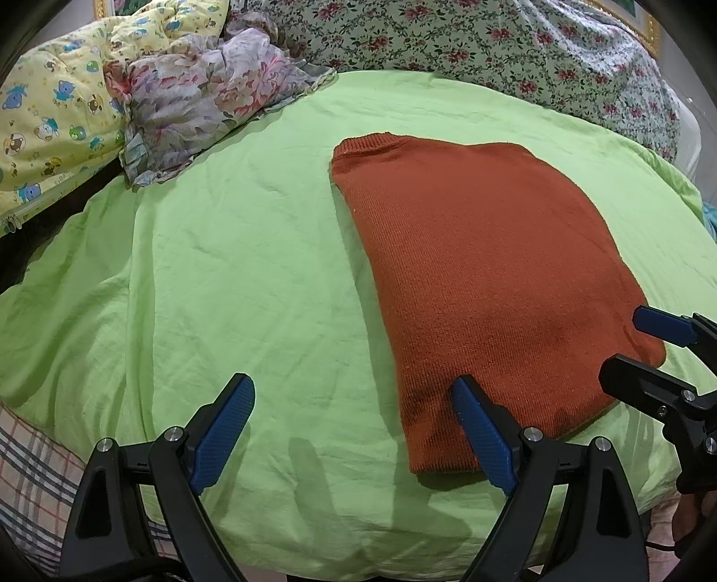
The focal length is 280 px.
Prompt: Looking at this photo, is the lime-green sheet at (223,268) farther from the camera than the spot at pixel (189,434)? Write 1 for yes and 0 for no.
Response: 1

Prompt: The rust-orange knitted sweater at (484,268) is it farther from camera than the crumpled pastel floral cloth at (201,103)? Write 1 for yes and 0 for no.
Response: 0

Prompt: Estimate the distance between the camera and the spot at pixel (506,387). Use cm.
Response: That's 12.4 cm.

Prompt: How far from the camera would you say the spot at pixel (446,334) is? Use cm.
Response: About 14.2 cm from the camera.

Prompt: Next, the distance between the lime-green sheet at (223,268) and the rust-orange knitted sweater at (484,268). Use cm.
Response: roughly 20.3 cm

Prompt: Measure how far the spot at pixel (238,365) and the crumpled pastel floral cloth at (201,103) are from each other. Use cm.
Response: About 42.7 cm, straight-line.

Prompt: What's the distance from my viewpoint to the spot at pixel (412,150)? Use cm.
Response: Approximately 27.1 cm.

